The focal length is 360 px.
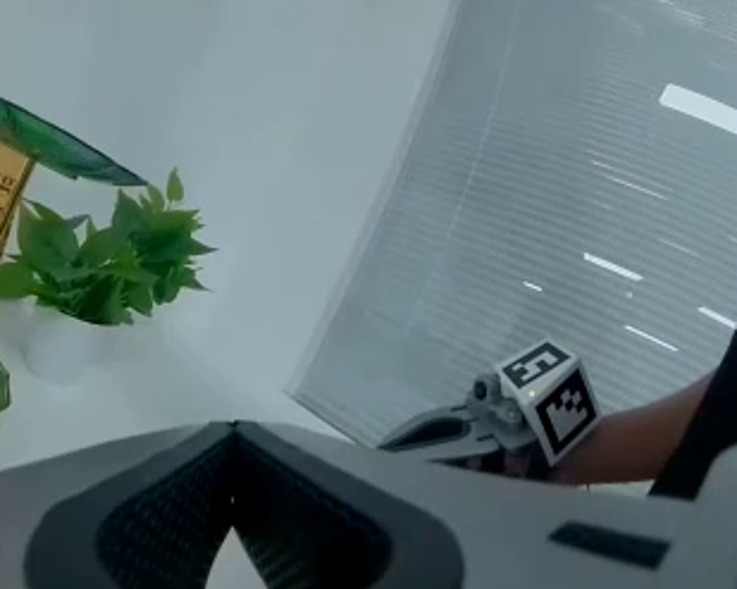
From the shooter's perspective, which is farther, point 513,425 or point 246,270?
point 246,270

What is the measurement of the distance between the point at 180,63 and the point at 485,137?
0.71 meters

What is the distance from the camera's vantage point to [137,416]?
1.246 feet

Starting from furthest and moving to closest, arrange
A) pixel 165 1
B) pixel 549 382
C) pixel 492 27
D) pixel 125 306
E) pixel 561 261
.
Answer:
pixel 492 27 > pixel 561 261 > pixel 165 1 > pixel 125 306 > pixel 549 382

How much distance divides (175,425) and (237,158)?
22.60 inches

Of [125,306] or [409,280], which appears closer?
[125,306]

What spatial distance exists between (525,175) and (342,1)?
0.67m

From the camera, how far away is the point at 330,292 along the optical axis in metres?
0.85

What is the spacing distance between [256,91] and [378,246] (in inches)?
17.83

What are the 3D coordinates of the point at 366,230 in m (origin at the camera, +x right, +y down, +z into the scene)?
(-0.002, -0.152, 0.868)

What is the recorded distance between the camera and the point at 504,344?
31.36 inches

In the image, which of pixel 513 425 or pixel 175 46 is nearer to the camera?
pixel 513 425

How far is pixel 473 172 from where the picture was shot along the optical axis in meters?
0.86

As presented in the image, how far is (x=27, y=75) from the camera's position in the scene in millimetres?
276

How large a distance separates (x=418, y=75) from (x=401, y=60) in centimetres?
6.8

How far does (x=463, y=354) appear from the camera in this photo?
2.648 feet

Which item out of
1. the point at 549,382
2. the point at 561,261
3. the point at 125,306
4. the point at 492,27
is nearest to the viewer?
the point at 549,382

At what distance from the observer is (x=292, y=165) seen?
898 mm

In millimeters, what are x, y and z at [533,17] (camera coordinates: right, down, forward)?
(519, -728, 873)

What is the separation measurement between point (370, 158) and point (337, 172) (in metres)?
0.09

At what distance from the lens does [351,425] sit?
0.81 meters

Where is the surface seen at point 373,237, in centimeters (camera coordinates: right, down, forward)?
(1.4, -13.4, 86.7)

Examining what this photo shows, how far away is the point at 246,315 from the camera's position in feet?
2.84
